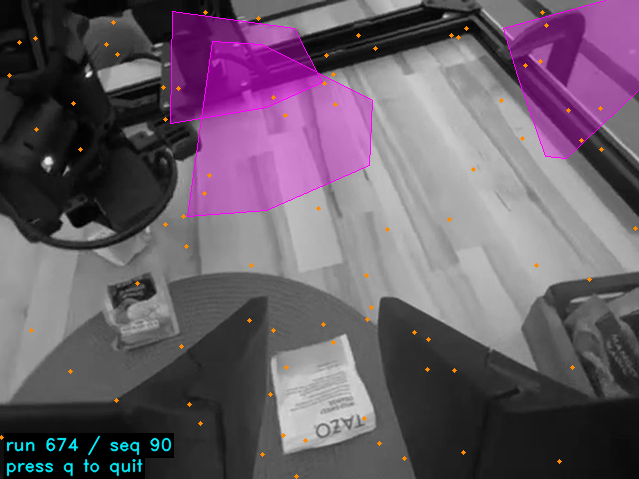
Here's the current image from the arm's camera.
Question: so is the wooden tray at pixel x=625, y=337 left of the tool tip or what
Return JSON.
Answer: {"answer": false}

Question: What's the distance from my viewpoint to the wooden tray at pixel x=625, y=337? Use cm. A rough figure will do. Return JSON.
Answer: {"answer_cm": 25}

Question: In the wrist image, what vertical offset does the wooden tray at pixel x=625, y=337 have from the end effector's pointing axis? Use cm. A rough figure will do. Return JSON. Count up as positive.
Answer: {"up_cm": -9}

